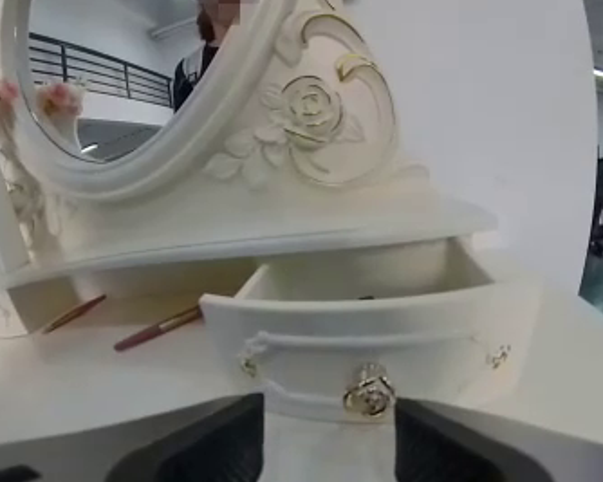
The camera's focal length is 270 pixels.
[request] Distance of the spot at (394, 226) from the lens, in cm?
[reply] 16.4 centimetres
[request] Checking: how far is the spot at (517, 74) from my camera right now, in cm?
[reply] 23.8 centimetres
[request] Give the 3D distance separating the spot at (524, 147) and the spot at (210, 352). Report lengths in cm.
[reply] 40.4 centimetres
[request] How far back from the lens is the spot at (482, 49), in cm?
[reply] 23.4 centimetres
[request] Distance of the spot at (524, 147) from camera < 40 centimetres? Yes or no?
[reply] yes
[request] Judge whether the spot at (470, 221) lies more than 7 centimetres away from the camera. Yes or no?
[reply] yes
